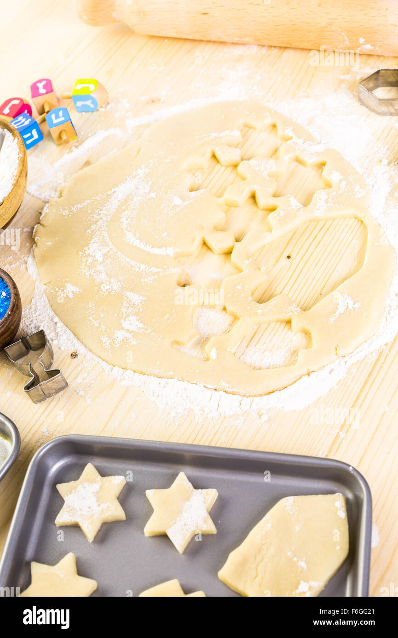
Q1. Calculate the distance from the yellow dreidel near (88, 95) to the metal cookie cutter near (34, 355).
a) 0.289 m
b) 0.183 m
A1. a) 0.289 m

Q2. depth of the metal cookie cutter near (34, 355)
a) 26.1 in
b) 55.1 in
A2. a) 26.1 in

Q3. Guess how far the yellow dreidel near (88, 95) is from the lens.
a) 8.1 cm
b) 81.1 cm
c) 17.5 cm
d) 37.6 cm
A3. b) 81.1 cm

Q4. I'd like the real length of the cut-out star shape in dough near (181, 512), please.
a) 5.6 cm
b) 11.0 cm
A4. a) 5.6 cm

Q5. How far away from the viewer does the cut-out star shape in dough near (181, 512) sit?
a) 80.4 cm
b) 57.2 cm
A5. b) 57.2 cm

